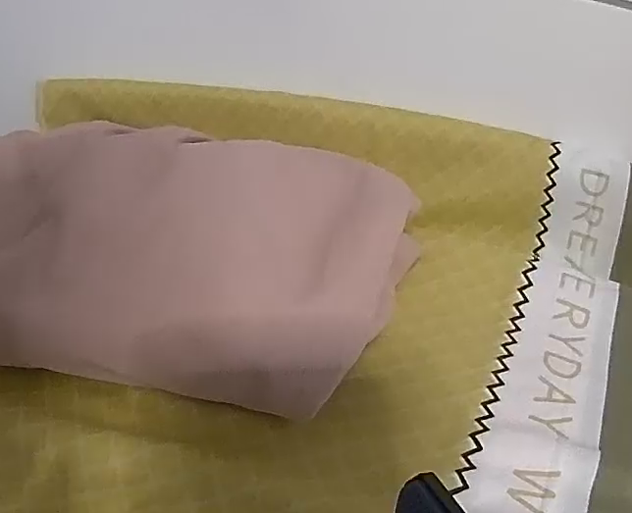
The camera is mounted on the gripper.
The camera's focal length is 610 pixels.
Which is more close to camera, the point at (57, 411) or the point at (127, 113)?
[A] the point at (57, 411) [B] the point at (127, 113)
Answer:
A
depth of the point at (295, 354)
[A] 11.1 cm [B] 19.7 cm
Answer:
B
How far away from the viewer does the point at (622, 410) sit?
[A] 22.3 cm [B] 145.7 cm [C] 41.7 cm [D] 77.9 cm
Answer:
A
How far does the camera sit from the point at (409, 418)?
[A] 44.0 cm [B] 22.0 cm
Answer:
B
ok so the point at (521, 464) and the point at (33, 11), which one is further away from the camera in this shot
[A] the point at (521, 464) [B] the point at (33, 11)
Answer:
B
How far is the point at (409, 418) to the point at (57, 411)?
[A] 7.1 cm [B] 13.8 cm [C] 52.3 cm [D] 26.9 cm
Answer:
B
